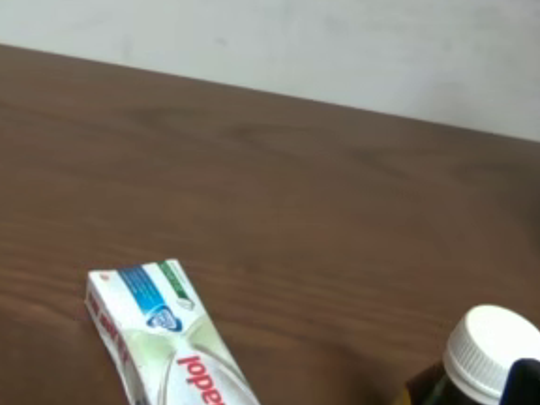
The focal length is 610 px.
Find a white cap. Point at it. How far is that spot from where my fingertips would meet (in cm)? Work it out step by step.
Where the fingertips would meet: at (193, 395), depth ≈ 9.5 cm
White cap: at (495, 338), depth ≈ 20.7 cm
Forward = object depth - fingertip depth = 20.7 - 9.5 = 11.2 cm
Right of the fingertips ≈ 10.2 cm
Down from the fingertips ≈ 2.1 cm
Distance = √(forward² + right² + down²) = √(11.2² + 10.2² + 2.1²) = 15.3 cm
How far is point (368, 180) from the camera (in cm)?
51.2
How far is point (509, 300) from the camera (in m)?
0.41
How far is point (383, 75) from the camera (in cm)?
61.0
